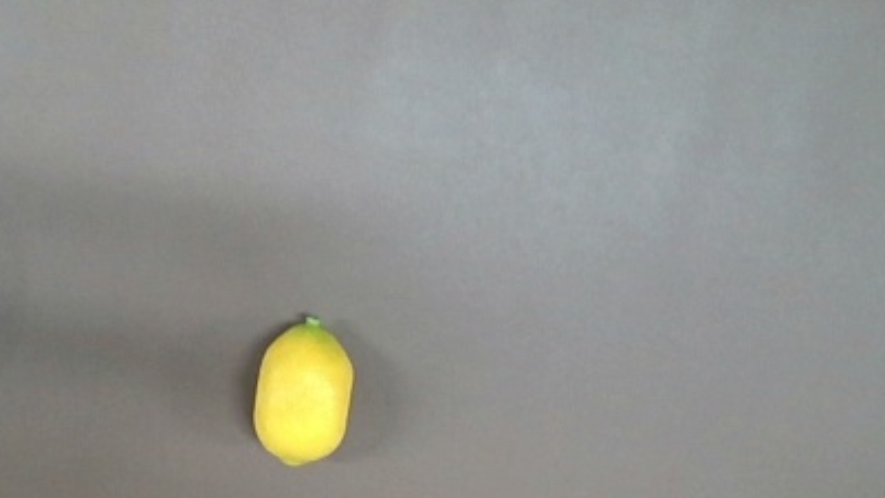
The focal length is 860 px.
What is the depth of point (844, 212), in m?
0.533
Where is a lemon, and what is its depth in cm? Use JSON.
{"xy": [304, 371], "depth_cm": 50.8}
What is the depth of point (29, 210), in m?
0.547
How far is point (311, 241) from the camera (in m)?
0.547
